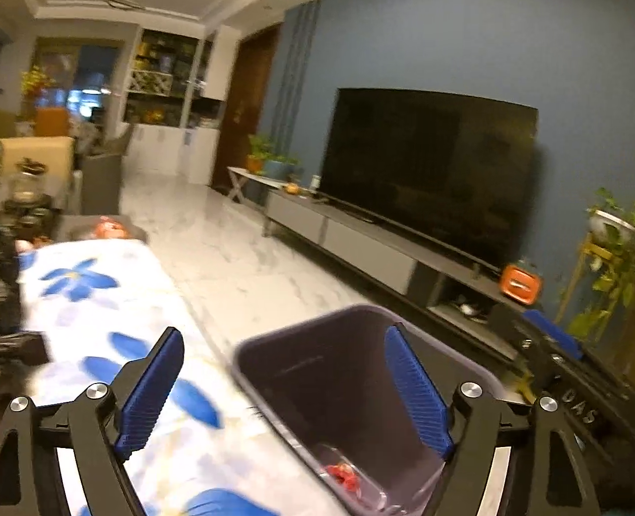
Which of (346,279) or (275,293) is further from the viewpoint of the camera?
(346,279)

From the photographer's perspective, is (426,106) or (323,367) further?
(426,106)

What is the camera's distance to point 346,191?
2.026 meters

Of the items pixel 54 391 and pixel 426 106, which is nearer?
pixel 54 391

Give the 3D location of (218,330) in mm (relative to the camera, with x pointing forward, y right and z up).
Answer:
(1137, -392, -292)

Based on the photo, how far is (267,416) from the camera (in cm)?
20.4

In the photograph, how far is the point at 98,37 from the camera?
104.53 inches

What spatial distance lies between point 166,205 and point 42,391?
9.577ft

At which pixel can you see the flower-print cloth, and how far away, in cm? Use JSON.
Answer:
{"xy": [100, 318], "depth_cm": 20.2}

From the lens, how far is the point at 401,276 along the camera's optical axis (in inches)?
56.90

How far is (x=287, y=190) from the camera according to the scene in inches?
87.98

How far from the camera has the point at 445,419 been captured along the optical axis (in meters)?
0.066

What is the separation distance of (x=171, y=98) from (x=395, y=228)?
4.037 metres

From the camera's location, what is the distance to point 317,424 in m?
0.397

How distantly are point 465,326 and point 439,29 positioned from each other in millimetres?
1790

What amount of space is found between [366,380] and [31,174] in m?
0.975

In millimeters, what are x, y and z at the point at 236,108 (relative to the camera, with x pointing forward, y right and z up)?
(3553, -1027, 1974)

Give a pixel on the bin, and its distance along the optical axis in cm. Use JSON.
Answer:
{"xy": [288, 373], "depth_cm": 33.3}

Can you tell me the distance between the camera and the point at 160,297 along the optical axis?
0.279 metres
